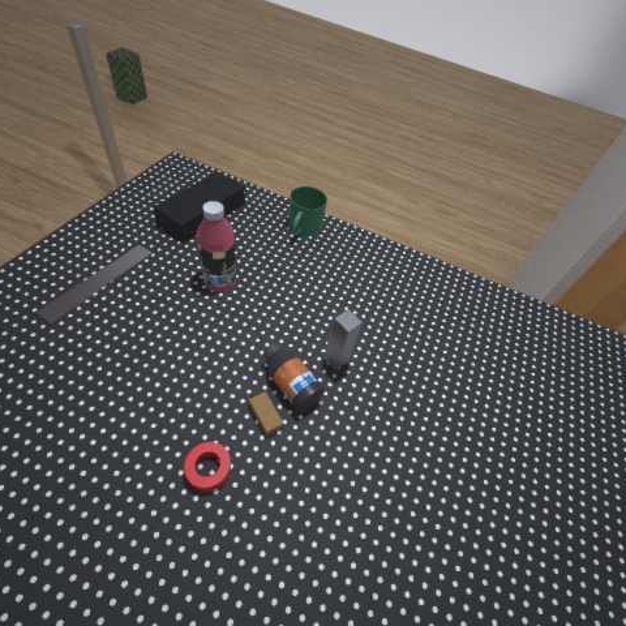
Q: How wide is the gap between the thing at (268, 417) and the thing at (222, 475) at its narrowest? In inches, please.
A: 2.2
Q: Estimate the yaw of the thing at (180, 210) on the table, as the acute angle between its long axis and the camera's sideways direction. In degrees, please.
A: 55
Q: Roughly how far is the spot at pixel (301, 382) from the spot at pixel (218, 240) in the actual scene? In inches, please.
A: 10.2
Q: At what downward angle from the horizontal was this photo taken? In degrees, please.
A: 51
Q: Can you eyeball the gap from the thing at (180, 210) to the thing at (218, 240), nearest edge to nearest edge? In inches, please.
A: 3.5
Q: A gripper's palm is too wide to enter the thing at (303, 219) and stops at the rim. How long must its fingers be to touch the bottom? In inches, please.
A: 2.7
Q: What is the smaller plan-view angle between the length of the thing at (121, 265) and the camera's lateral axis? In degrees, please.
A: 58
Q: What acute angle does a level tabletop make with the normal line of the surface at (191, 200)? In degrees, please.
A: 90
